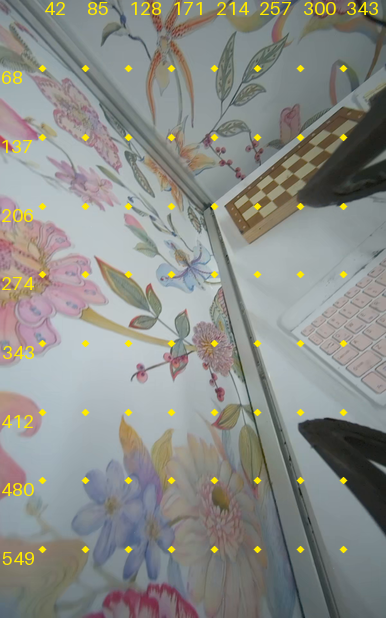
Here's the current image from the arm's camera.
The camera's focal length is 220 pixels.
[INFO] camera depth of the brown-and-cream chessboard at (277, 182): 40.0 cm
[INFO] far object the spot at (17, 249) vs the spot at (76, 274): the spot at (76, 274)
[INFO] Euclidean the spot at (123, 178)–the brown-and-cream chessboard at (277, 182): 26.3 cm
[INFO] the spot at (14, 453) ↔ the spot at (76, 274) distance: 15.2 cm
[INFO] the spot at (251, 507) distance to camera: 22.2 cm
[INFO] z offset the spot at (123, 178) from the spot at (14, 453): 26.3 cm
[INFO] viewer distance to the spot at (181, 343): 28.5 cm
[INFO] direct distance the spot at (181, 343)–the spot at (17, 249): 18.9 cm
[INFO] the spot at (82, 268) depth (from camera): 22.8 cm
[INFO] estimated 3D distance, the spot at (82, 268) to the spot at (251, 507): 29.7 cm
